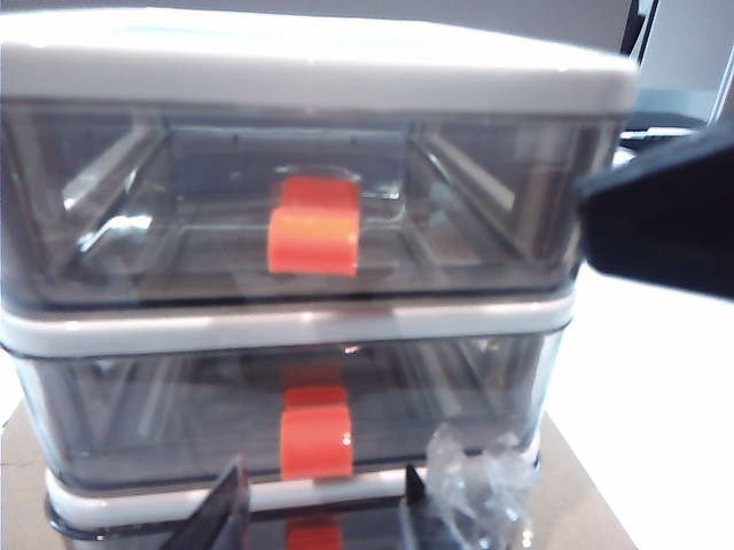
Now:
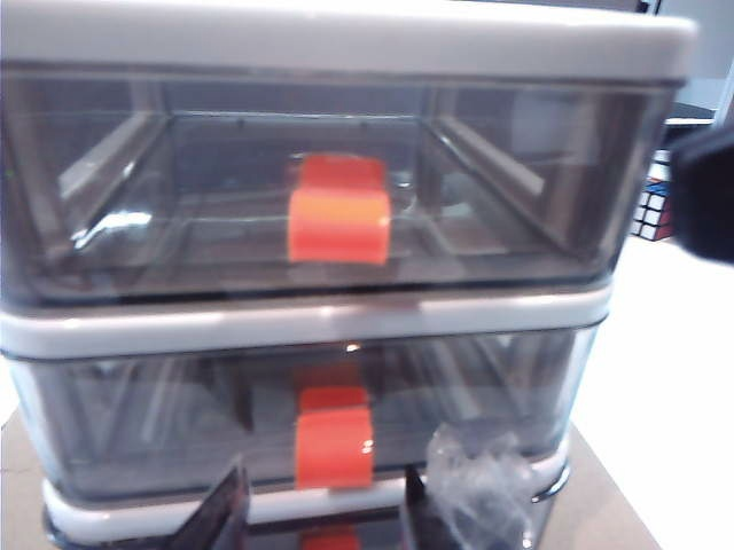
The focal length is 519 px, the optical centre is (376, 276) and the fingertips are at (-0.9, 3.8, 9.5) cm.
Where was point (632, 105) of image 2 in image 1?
[585, 135]
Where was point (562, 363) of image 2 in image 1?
[532, 366]
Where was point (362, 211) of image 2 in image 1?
[334, 228]
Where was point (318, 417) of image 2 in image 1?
[301, 414]
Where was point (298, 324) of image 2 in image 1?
[281, 328]
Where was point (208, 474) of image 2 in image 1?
[199, 466]
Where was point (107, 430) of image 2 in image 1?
[105, 425]
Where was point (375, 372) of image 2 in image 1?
[354, 373]
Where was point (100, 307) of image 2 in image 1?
[100, 311]
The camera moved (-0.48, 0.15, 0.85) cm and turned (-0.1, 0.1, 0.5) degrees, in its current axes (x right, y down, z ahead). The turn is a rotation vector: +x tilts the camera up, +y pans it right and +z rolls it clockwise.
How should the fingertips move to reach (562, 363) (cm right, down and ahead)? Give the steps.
Same point in image 1: (532, 366)
Lens distortion: small
With the camera's turn undone = (532, 366) rotated by (0.1, -0.1, -0.5) degrees = (532, 364)
Parallax in x = 532 - 562 = -30 px
Pixels from centre = 532 - 376 = 156 px
Depth = (focal length · move right - pixels from centre · move ahead) / parallax = (519 · (-0.48) - 156 · 0.85) / (-30) = (-249.12 - 132.6) / (-30) = -381.72 / (-30) = 12.7 cm
Right of the camera = (x - centre x) · depth / focal length = (562 - 376) · 12.7 / 519 = 4.6 cm
Down from the camera = (y - centre y) · depth / focal length = (363 - 276) · 12.7 / 519 = 2.1 cm
Offset = (right, down, depth) - fingertips = (4.6, 2.1, 12.7) - (-0.9, 3.8, 9.5) = (5.5, -1.7, 3.2) cm
Between the fingers? no
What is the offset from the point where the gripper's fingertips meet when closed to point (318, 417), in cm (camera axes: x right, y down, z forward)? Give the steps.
Same point in image 1: (301, 414)
Lens distortion: small
With the camera's turn undone = (301, 414) rotated by (0.1, -0.1, -0.5) degrees = (301, 414)
Parallax in x = 301 - 318 = -17 px
Pixels from centre = 301 - 376 = -75 px
Depth = (focal length · move right - pixels from centre · move ahead) / parallax = (519 · (-0.48) - (-75) · 0.85) / (-17) = (-249.12 - (-63.75)) / (-17) = -185.37 / (-17) = 10.9 cm
Right of the camera = (x - centre x) · depth / focal length = (318 - 376) · 10.9 / 519 = -1.2 cm
Down from the camera = (y - centre y) · depth / focal length = (417 - 276) · 10.9 / 519 = 3.0 cm
Offset = (right, down, depth) - fingertips = (-1.2, 3.0, 10.9) - (-0.9, 3.8, 9.5) = (-0.3, -0.8, 1.4) cm
Between the fingers? no
